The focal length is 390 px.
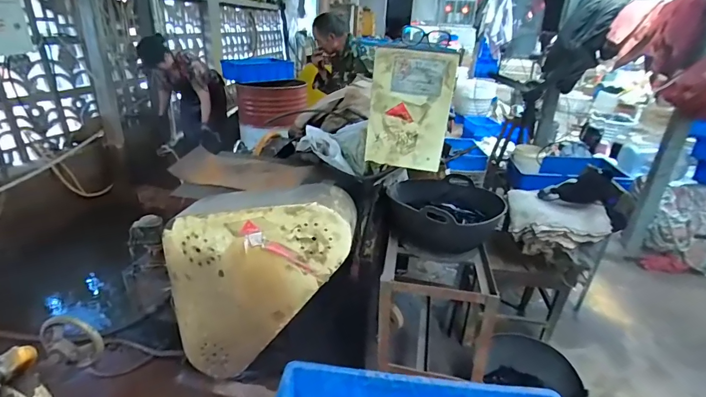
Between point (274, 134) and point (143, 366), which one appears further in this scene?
point (274, 134)

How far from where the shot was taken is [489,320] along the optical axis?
129.5cm

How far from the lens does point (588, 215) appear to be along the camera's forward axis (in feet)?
5.470

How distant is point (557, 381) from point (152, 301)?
1.828 meters

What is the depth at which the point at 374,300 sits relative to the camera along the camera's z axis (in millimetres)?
1337

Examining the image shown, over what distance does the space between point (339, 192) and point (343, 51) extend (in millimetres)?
1581

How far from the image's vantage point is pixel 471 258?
1483 mm

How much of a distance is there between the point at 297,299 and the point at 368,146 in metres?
0.543

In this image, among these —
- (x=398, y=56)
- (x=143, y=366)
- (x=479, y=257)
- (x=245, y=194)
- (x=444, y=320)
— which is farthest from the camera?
(x=444, y=320)

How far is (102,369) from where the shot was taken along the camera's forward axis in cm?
162.9

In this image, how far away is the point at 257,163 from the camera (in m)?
1.467

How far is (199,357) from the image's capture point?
140.3 centimetres

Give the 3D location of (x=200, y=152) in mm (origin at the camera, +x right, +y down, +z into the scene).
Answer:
(-589, -178, 1495)

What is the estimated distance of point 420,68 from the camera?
93.2 centimetres

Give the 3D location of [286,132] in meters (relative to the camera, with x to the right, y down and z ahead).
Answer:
(-0.356, -0.353, 2.052)

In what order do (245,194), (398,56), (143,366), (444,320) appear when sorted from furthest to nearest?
1. (444,320)
2. (143,366)
3. (245,194)
4. (398,56)

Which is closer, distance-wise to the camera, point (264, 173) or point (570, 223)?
point (264, 173)

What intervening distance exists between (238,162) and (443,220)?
0.789 metres

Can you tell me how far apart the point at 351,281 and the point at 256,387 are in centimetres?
65.3

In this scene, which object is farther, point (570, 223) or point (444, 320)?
point (444, 320)

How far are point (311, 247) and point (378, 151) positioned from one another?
35.1 centimetres

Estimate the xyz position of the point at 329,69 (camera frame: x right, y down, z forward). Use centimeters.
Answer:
(-15.5, -86.3, 258.6)

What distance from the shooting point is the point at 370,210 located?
127.5 cm
